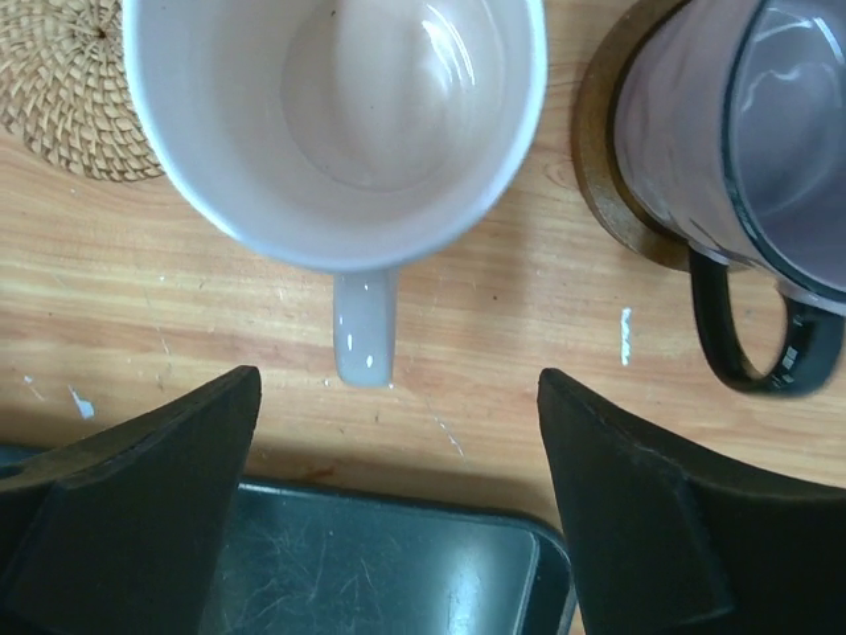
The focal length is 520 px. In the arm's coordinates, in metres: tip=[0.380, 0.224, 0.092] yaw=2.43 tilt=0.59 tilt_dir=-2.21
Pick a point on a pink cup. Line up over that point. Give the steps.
Pink cup: pixel (336, 119)
Spot straight below the gripper: (413, 312)
Gap right in the picture ~ -0.028 m
Gap up in the picture ~ 0.077 m
Picture right, in the arm's axes = (cos(yaw), sin(yaw)) = (cos(2.43), sin(2.43)) = (-0.757, 0.653)
Picture up, in the arm's axes = (-sin(yaw), cos(yaw)) = (-0.653, -0.757)
Move = gap right * picture right + gap up * picture up = -0.028 * (-0.757, 0.653) + 0.077 * (-0.653, -0.757) = (-0.029, -0.077) m
New position = tip + move = (0.380, 0.224) + (-0.029, -0.077) = (0.351, 0.147) m
Length of the move = sqrt((-0.029)**2 + (-0.077)**2) = 0.082 m
Lined up before the move (within 0.02 m)? 0.082 >= 0.02, so no
